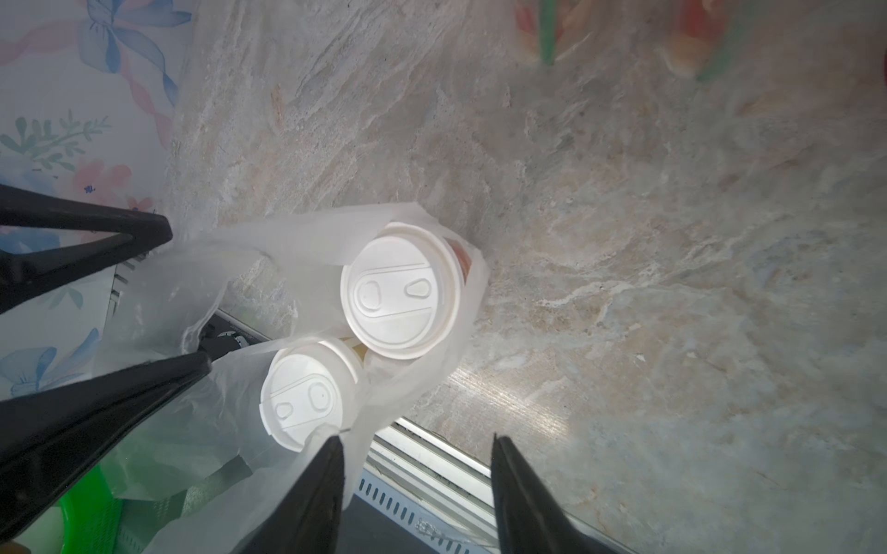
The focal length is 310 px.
tool tip to the white lid at (402, 281): 0.117 meters
